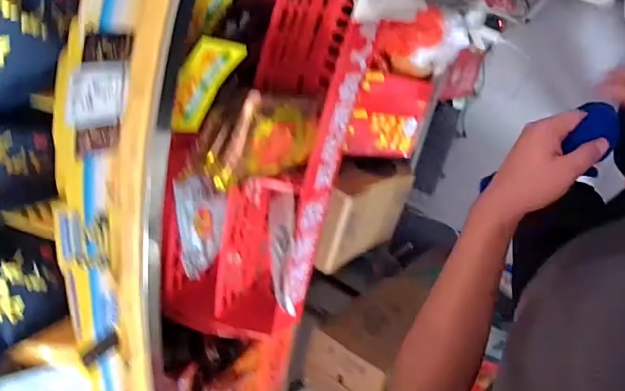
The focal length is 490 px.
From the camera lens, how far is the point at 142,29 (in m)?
0.447

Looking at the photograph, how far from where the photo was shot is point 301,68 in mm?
796

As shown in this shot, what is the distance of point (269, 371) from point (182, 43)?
0.750 metres

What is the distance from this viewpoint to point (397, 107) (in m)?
1.078

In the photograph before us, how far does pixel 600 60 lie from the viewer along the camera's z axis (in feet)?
3.889

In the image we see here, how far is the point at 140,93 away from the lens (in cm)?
48.2

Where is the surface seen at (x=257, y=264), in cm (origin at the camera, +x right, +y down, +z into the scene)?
(-11.5, 13.8, 97.4)

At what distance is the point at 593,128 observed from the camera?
0.417 metres

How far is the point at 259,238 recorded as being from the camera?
936 millimetres

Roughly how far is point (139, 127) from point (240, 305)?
55.1 centimetres

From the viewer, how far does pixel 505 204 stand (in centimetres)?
42.6

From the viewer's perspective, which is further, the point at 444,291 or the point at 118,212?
the point at 118,212

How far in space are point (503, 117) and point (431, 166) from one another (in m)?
0.282

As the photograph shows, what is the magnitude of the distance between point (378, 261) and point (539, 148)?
1026mm

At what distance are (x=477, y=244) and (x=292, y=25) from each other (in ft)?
1.516

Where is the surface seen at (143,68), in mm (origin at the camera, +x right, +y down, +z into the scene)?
(-181, -118, 473)

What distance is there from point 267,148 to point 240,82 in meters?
0.117

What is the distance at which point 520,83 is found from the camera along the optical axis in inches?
51.08

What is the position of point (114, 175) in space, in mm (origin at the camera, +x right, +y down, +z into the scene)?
(-223, -13, 509)
